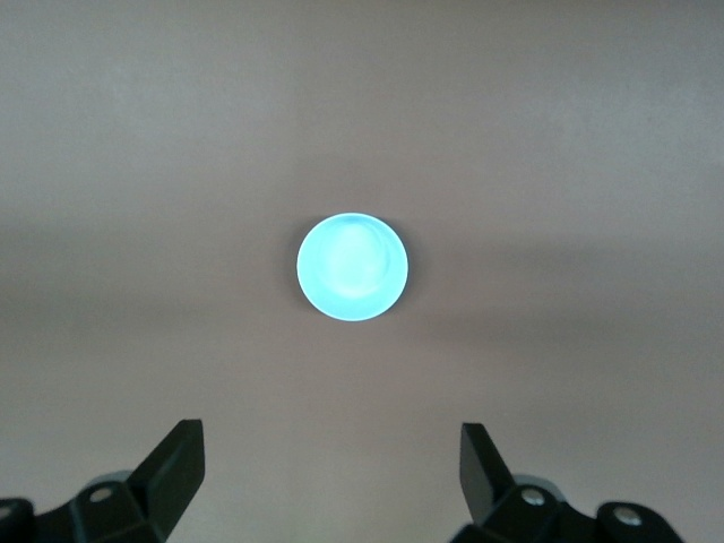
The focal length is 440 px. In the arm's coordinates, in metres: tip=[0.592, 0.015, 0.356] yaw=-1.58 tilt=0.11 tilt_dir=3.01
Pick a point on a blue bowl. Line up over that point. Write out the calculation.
Blue bowl: pixel (352, 267)
Spot straight below the gripper: (356, 255)
Gap right in the image ≈ -0.005 m
Gap up in the image ≈ -0.014 m
Image right, in the arm's axes = (cos(yaw), sin(yaw)) = (cos(-1.58), sin(-1.58)) = (-0.009, -1.000)
Image up, in the arm's axes = (-sin(yaw), cos(yaw)) = (1.000, -0.009)
Move = gap right · image right + gap up · image up = -0.005 · (-0.009, -1.000) + (-0.014) · (1.000, -0.009) = (-0.014, 0.005) m
Target = tip + move = (0.592, 0.015) + (-0.014, 0.005) = (0.578, 0.020) m
Length of the move = √((-0.014)² + 0.005²) = 0.015 m
Lined up before moving (within 0.02 m)? 0.015 < 0.02, so yes
